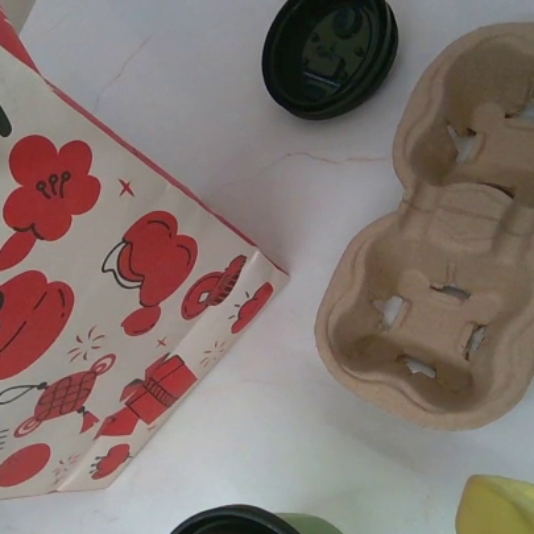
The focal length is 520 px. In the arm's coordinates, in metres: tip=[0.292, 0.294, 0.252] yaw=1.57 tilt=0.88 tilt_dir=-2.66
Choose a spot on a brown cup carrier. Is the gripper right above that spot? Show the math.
Brown cup carrier: at (439, 310)
Going straight down, the gripper lands at: (402, 479)
Gap right in the image: about 0.031 m
Gap up in the image: about 0.093 m
Image right, in the arm's axes = (cos(yaw), sin(yaw)) = (cos(1.57), sin(1.57)) = (0.001, 1.000)
Image up, in the arm's axes = (-sin(yaw), cos(yaw)) = (-1.000, 0.001)
Move = gap right * image right + gap up * image up = 0.031 * (0.001, 1.000) + 0.093 * (-1.000, 0.001) = (-0.093, 0.031) m
Goal = tip + move = (0.292, 0.294) + (-0.093, 0.031) = (0.199, 0.325) m
Length of the move = sqrt((-0.093)^2 + 0.031^2) = 0.098 m
Lined up (within 0.02 m)? 0.098 >= 0.02, so no
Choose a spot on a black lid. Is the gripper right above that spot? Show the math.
Black lid: at (331, 49)
Going straight down, the gripper lands at: (402, 479)
Gap right in the image: about -0.014 m
Gap up in the image: about 0.284 m
Image right, in the arm's axes = (cos(yaw), sin(yaw)) = (cos(1.57), sin(1.57)) = (0.001, 1.000)
Image up, in the arm's axes = (-sin(yaw), cos(yaw)) = (-1.000, 0.001)
Move = gap right * image right + gap up * image up = -0.014 * (0.001, 1.000) + 0.284 * (-1.000, 0.001) = (-0.284, -0.014) m
Goal = tip + move = (0.292, 0.294) + (-0.284, -0.014) = (0.008, 0.280) m
Length of the move = sqrt((-0.284)^2 + (-0.014)^2) = 0.284 m
Lined up (within 0.02 m)? 0.284 >= 0.02, so no
